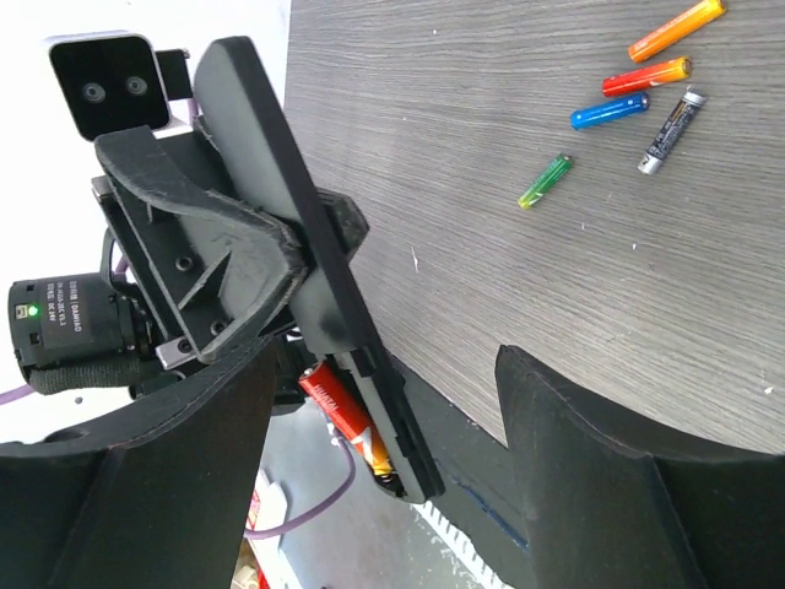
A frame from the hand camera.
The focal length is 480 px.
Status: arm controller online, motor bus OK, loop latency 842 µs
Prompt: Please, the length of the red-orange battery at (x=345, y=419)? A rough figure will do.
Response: 5 cm

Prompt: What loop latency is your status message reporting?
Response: The reported loop latency is 842 µs.

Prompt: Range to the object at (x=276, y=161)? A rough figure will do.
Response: 13 cm

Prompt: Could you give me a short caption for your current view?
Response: Robot gripper amid scattered batteries

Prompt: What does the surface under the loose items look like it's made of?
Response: Grey wood or wood-effect laminate

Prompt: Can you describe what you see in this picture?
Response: Several colourful batteries lie scattered on a grey wood-grain surface, while a black robotic device on the left holds another battery.

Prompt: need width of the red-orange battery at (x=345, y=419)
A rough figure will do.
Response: 1 cm

